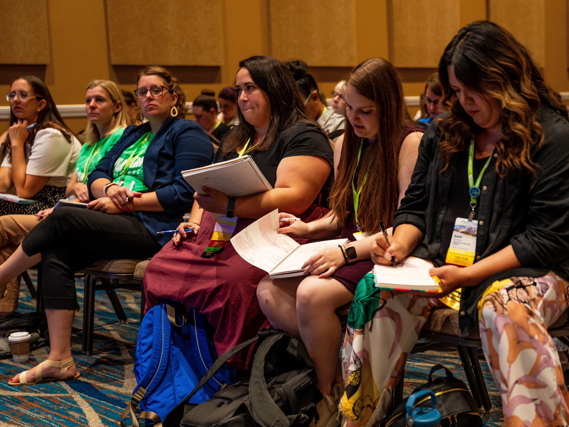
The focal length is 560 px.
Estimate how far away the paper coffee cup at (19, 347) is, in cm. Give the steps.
Opposite edges: (19, 331), (19, 362)
Actual size ≈ 15.0 cm
Apparent size = 362 - 331 = 31 px
Depth = focal length · actual size / apparent size = 560 · 15.0 / 31 = 271.0 cm
